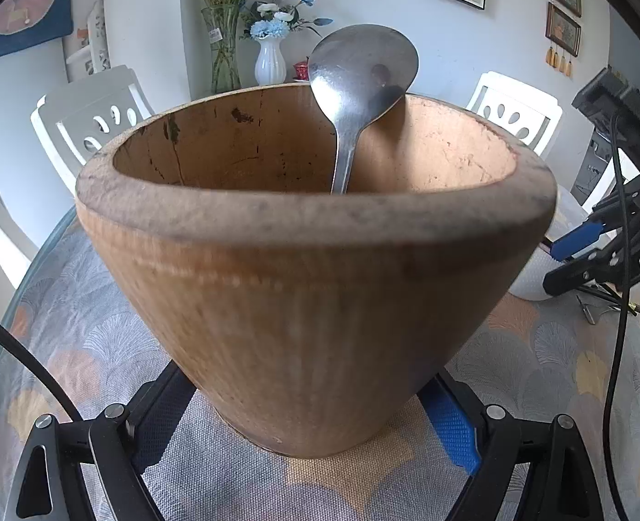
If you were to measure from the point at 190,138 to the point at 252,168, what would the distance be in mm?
26

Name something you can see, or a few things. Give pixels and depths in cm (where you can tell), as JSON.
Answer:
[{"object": "black cable", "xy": [626, 274]}, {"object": "wooden utensil holder", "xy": [305, 290], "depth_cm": 2.8}, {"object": "metal spoon", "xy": [360, 74], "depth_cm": 7.6}]

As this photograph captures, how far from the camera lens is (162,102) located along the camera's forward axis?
621 millimetres

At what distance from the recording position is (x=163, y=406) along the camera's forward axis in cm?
7.0

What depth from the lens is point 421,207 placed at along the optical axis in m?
0.03

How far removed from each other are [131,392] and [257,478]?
78mm

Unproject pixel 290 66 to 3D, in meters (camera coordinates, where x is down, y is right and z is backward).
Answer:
(-0.611, -0.083, -0.732)

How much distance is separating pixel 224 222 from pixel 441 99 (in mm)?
1133

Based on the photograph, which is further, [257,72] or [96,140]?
[257,72]

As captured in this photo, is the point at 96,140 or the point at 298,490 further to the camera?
the point at 96,140

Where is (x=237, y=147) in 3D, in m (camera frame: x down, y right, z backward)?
(-0.037, -0.026, -0.084)

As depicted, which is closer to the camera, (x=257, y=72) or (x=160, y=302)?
(x=160, y=302)

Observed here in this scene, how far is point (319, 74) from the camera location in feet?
0.26

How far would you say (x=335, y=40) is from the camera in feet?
0.25

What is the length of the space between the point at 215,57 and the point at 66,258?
75.4cm

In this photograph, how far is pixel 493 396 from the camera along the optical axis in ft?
0.40

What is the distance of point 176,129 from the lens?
65 millimetres

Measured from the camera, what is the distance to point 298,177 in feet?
0.33
